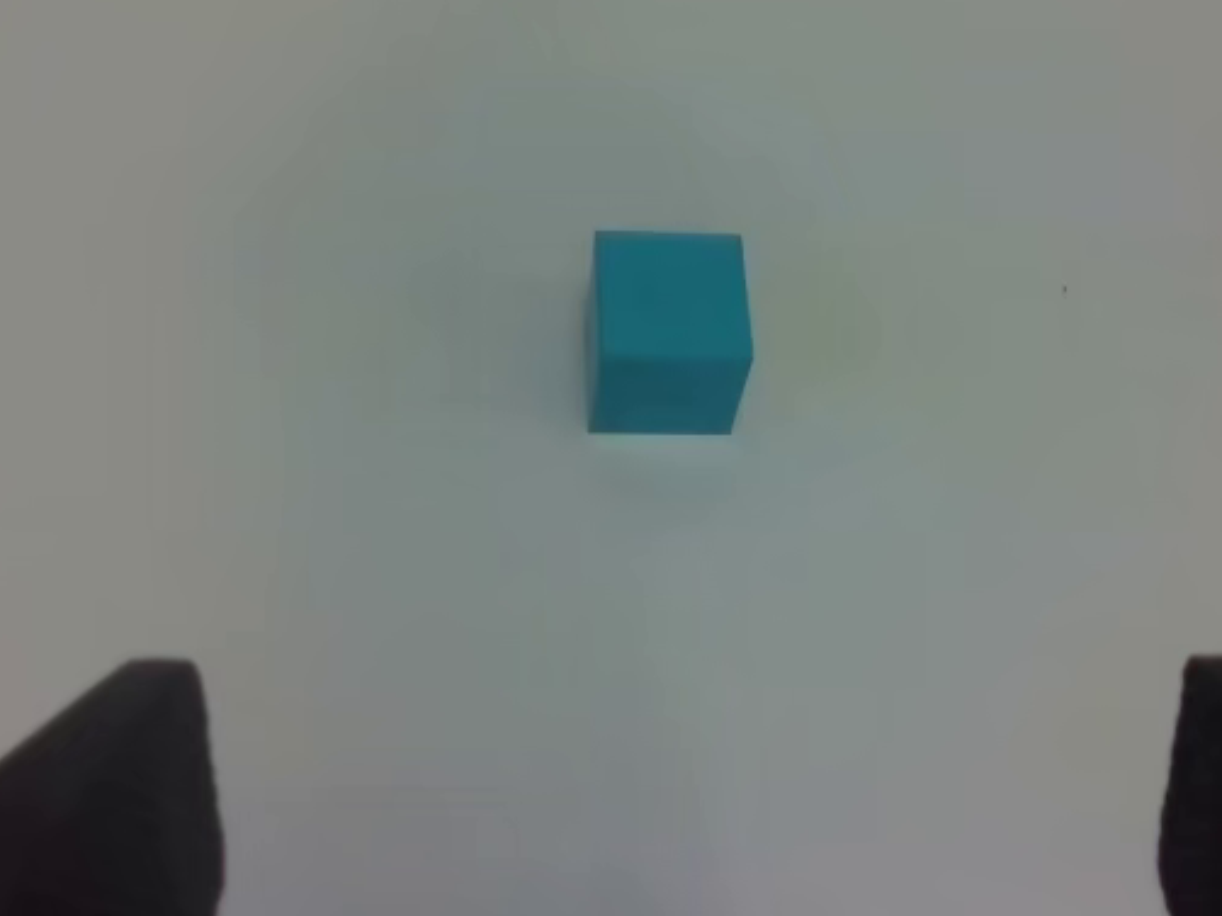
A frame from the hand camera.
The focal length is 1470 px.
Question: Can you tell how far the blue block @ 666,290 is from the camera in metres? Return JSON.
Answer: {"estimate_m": 0.375}

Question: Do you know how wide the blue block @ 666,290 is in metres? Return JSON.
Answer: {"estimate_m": 0.040}

